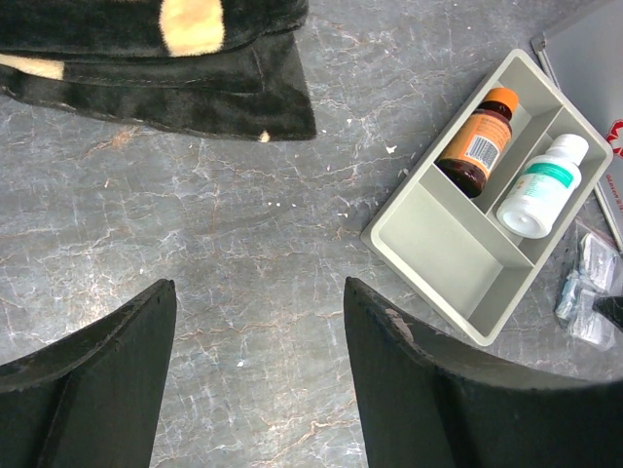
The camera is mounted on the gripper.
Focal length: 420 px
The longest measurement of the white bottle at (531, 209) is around 10.6 centimeters.
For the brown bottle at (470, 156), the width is 3.8 centimeters.
